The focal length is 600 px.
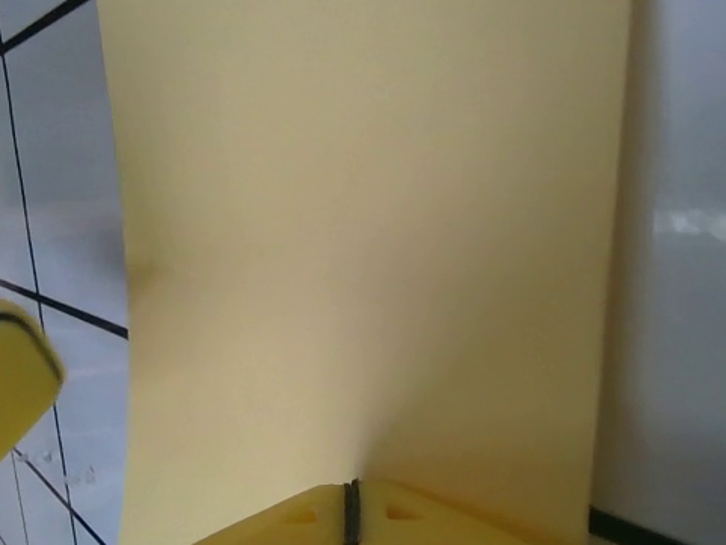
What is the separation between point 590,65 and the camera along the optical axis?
0.071m

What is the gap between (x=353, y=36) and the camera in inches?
3.74

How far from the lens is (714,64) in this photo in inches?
2.52

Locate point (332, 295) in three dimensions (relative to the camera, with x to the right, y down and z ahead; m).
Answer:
(-0.005, 0.004, 0.105)

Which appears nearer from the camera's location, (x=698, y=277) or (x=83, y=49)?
(x=698, y=277)

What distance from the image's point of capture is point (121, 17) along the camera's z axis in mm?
155

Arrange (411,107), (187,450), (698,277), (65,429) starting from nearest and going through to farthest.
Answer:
1. (698,277)
2. (411,107)
3. (187,450)
4. (65,429)

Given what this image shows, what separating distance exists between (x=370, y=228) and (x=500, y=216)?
2.4cm

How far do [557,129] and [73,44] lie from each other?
164mm

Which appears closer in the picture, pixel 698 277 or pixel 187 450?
pixel 698 277

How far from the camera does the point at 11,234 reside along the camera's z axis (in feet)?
0.865

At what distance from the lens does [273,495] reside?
0.120 meters

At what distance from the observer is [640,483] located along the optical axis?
7.5 centimetres

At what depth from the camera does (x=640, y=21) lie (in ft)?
0.224

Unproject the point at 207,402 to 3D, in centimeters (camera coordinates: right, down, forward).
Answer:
(-3.6, 3.0, 13.7)

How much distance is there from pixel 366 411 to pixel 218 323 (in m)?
0.049

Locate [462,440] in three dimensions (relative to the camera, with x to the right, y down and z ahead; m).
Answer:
(0.015, 0.025, 0.087)

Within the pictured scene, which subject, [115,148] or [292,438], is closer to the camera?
[292,438]

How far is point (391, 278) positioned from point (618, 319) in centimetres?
3.4

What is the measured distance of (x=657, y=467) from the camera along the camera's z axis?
7.4 cm

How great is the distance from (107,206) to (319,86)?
0.106 metres

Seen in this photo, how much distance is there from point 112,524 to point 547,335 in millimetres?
213

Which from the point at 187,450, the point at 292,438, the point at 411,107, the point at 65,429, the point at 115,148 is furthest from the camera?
the point at 65,429
